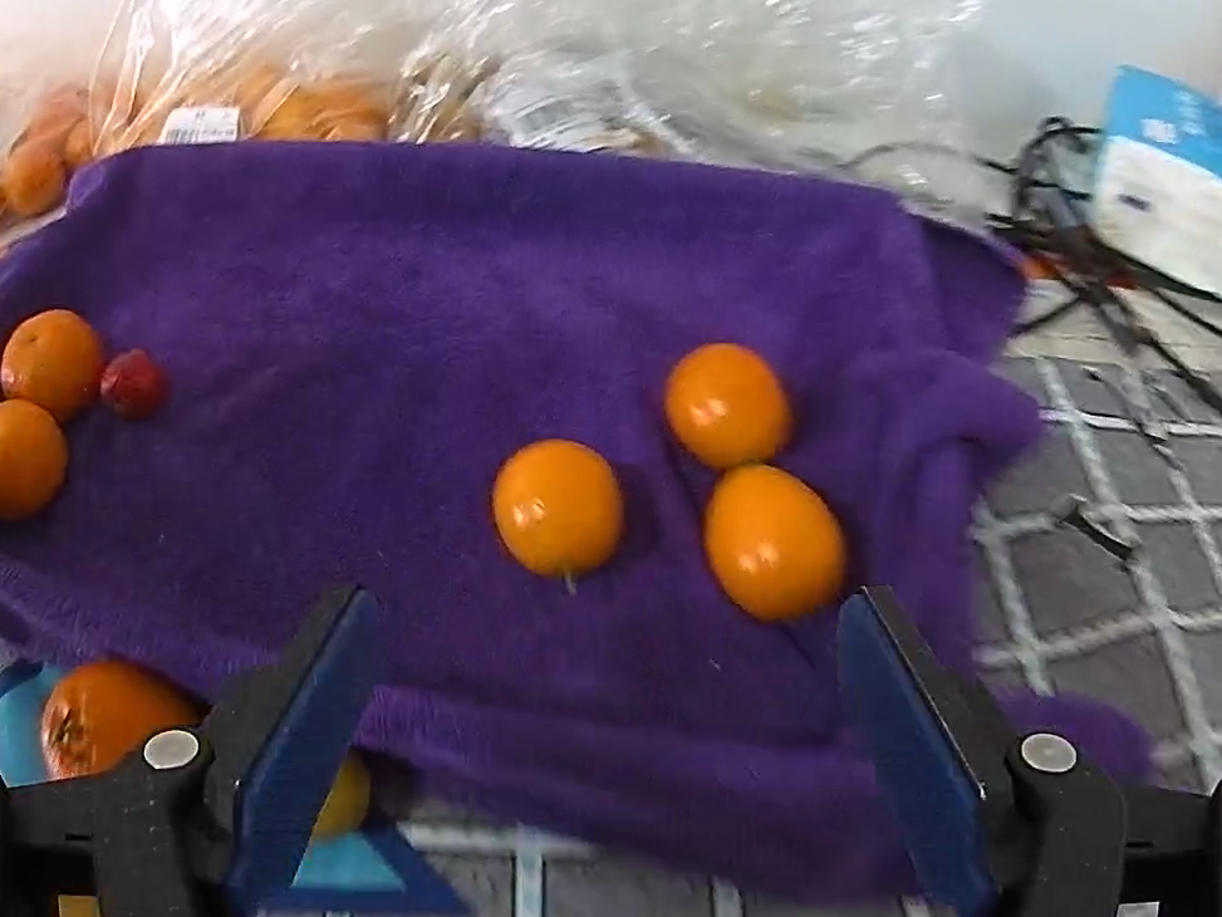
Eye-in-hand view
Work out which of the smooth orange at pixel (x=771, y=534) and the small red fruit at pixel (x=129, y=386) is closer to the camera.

Of the small red fruit at pixel (x=129, y=386) and the smooth orange at pixel (x=771, y=534), the one nearer the lens is the smooth orange.

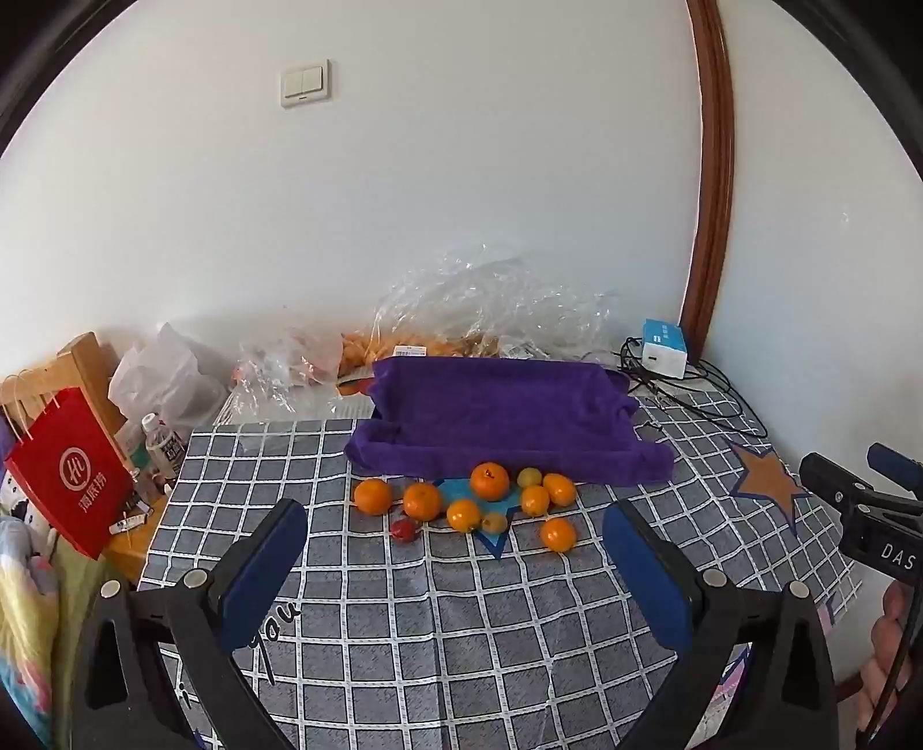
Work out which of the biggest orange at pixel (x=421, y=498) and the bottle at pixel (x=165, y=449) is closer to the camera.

Of the bottle at pixel (x=165, y=449) and the biggest orange at pixel (x=421, y=498), the one nearer the lens is the biggest orange.

